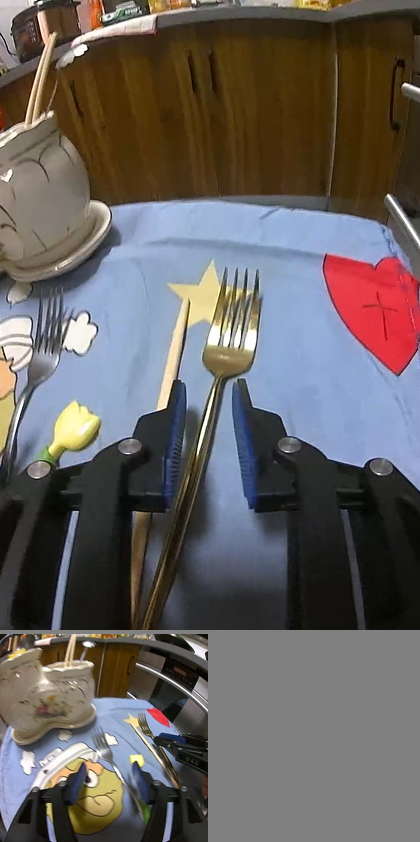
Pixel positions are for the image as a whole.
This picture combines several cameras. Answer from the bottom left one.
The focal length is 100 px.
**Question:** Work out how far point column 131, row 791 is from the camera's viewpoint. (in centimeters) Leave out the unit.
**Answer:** 12.6

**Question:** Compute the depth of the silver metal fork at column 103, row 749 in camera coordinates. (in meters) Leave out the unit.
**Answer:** 0.170

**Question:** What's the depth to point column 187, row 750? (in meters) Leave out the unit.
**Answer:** 0.098

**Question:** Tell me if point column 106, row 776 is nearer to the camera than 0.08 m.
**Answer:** no

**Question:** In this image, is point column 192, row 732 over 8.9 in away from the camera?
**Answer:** yes

